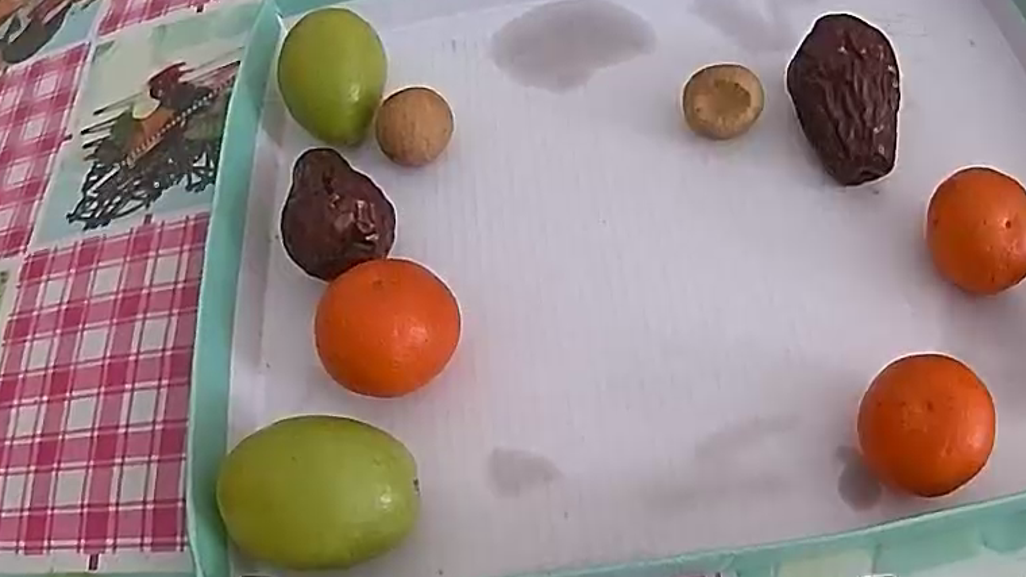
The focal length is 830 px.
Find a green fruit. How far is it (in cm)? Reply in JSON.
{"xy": [313, 492], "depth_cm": 18.8}
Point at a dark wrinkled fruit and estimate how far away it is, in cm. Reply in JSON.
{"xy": [839, 84], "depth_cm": 23.3}
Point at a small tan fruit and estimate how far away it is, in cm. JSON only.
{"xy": [726, 96], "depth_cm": 24.3}
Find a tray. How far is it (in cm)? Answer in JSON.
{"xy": [682, 315], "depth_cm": 23.3}
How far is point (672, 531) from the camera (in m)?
0.207
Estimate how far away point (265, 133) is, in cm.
27.1
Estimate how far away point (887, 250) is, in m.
0.235
